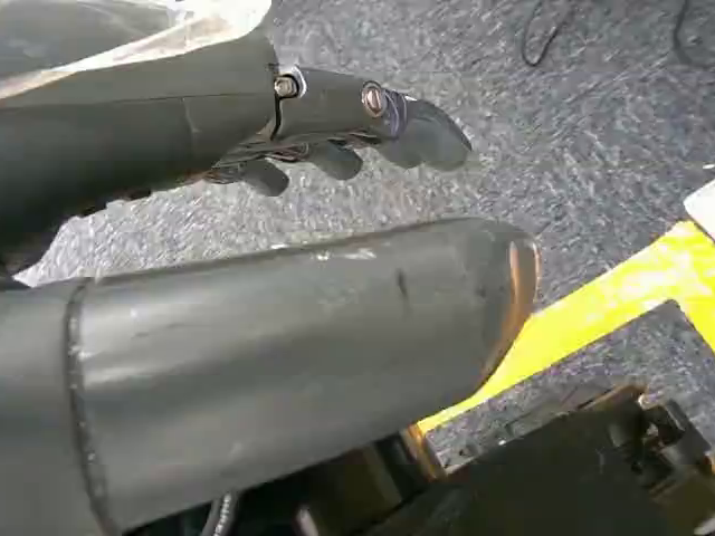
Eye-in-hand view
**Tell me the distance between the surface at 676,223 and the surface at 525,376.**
257 mm

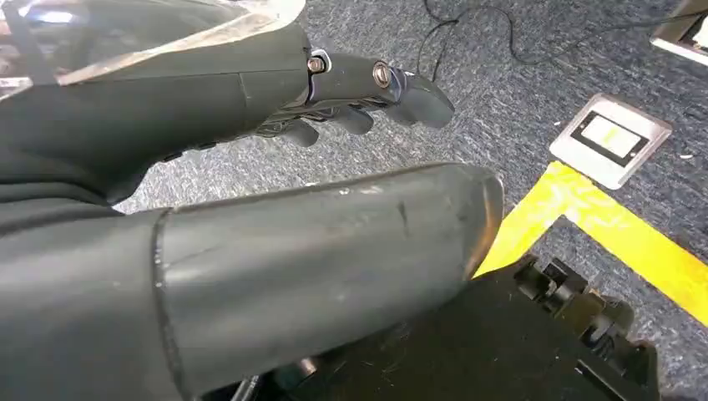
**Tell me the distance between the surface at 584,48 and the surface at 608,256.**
374 mm

